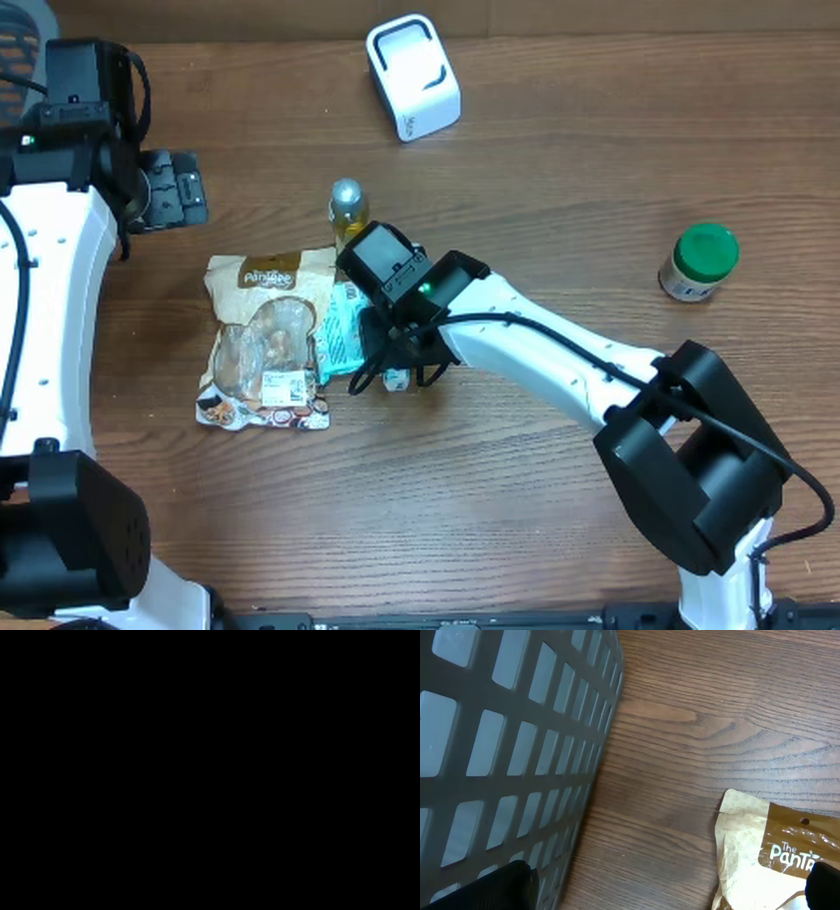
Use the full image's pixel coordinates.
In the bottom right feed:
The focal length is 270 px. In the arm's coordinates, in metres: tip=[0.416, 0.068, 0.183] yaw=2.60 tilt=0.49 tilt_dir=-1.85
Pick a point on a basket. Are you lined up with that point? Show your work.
Basket: at (496, 740)
Going straight down, the gripper lands at: (687, 817)
Offset right in the picture ~ -0.072 m
Offset up in the picture ~ 0.051 m
Picture right, in the arm's axes = (cos(yaw), sin(yaw)) = (cos(2.60), sin(2.60)) = (-0.857, 0.516)
Picture up, in the arm's axes = (-sin(yaw), cos(yaw)) = (-0.516, -0.857)
Move = offset right * picture right + offset up * picture up = -0.072 * (-0.857, 0.516) + 0.051 * (-0.516, -0.857) = (0.035, -0.081) m
Target = tip + move = (0.416, 0.068) + (0.035, -0.081) = (0.451, -0.013) m
Distance to move = sqrt(0.035**2 + (-0.081)**2) = 0.088 m
Lined up (within 0.02 m)? 0.088 >= 0.02, so no
